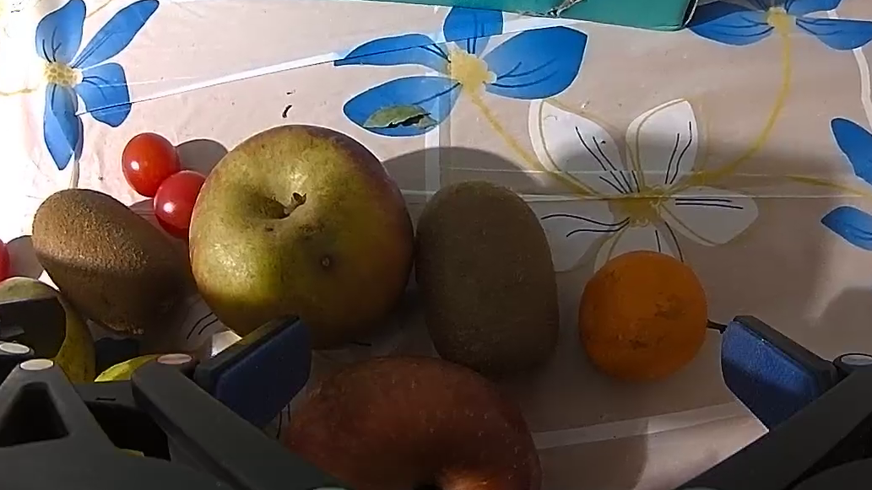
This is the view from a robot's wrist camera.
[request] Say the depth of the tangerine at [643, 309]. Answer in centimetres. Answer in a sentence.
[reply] Along the camera's viewing axis, the tangerine at [643, 309] is 18.1 centimetres out.
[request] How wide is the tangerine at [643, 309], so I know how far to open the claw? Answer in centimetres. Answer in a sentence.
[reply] In reality, the tangerine at [643, 309] is 4.0 centimetres wide.
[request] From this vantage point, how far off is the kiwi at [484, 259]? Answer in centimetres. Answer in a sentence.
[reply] The camera sees the kiwi at [484, 259] at a depth of 19.1 centimetres.
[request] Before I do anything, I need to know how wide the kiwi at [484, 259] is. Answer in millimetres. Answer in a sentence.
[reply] The kiwi at [484, 259] has a width of 42 millimetres.
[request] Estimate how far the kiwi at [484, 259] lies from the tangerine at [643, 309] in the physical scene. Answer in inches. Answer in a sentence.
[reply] Between the tangerine at [643, 309] and the kiwi at [484, 259], the distance is 2.0 inches.
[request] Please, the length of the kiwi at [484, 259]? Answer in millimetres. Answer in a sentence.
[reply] In real life, the kiwi at [484, 259] is about 63 millimetres long.
